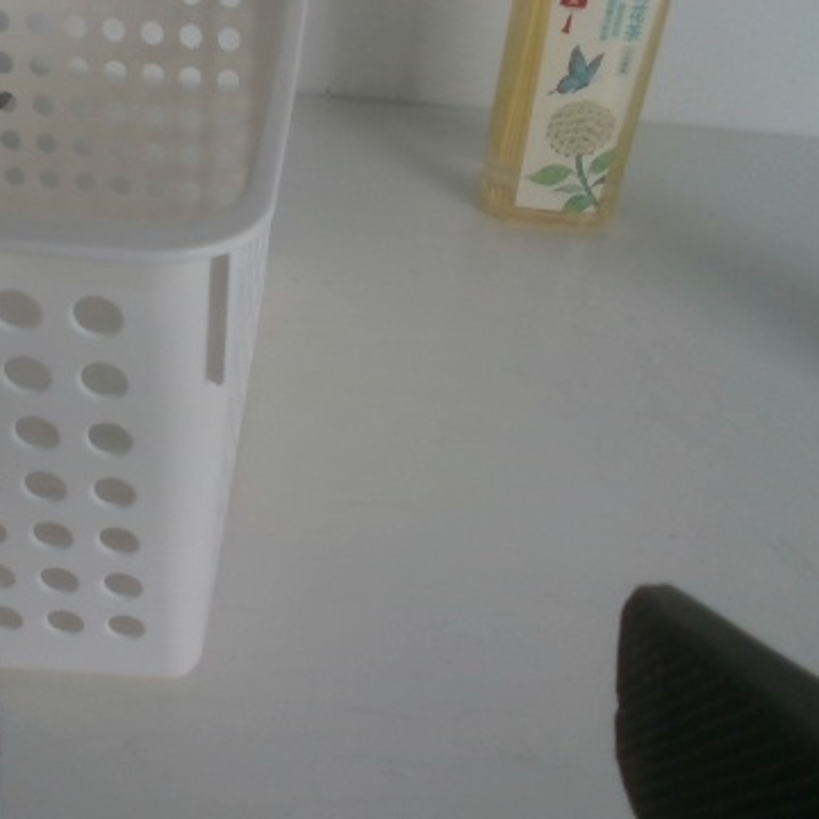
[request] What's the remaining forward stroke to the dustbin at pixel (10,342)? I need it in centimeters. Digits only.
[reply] 8.6
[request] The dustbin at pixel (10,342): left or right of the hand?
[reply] left
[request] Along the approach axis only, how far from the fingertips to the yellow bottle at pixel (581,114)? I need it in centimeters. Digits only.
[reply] 36.6
